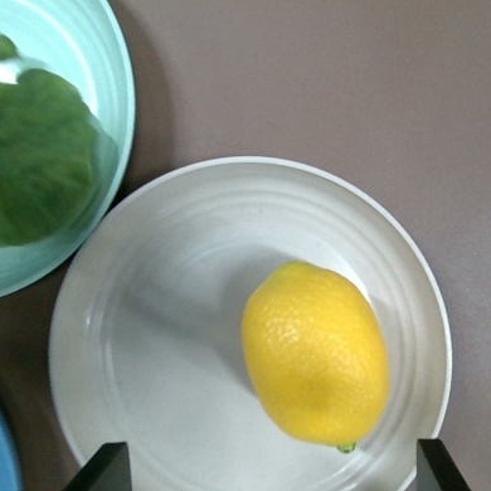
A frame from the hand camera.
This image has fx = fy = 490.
grip width for the lemon at 315,355: 6.1 cm
closest to lens, the lemon at 315,355 or the beige plate at 166,345: the lemon
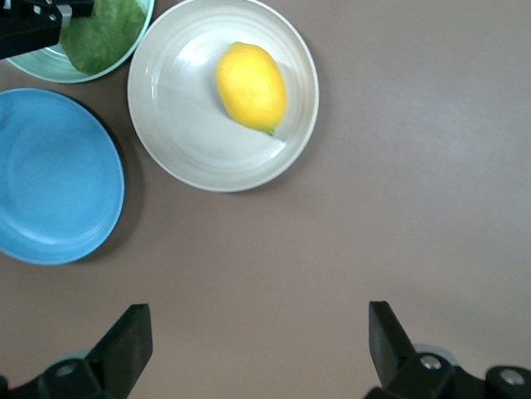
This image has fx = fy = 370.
closest to lens, the lemon at 251,85 or the blue plate at 43,180: the lemon
